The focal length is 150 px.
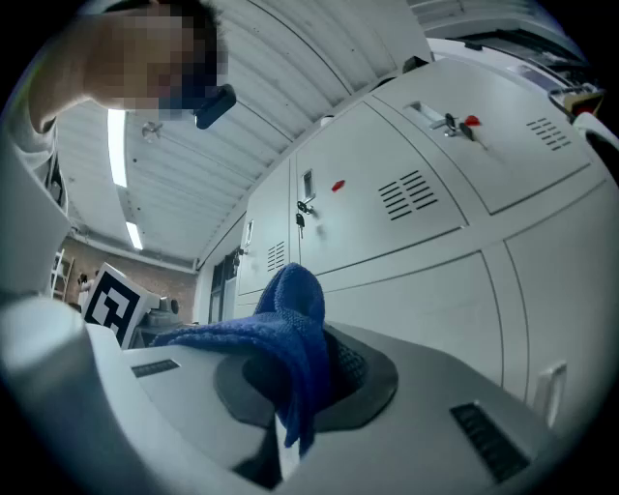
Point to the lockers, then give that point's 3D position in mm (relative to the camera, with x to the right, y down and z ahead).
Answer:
(435, 233), at (145, -15, 138)

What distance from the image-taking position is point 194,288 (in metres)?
3.081

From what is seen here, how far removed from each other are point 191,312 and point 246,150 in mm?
3775

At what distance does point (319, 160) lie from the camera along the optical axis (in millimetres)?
338

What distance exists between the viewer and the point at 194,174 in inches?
58.43

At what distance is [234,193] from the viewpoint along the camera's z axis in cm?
188.3

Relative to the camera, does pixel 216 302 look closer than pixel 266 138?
No

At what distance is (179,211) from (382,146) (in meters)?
2.881

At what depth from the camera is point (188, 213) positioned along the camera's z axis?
1989 millimetres

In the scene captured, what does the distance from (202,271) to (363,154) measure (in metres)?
3.940

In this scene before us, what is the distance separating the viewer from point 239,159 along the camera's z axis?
1466mm

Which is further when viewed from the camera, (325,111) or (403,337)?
(325,111)

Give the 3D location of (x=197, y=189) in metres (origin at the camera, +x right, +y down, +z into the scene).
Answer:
(-1.590, -0.804, 1.693)

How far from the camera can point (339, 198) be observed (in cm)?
25.6

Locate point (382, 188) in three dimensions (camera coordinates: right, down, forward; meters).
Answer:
(0.111, -0.090, 0.202)

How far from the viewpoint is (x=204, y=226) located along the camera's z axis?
2329 mm

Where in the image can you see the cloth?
(291,334)

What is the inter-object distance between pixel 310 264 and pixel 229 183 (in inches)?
79.52

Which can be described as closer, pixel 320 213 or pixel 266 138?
pixel 320 213
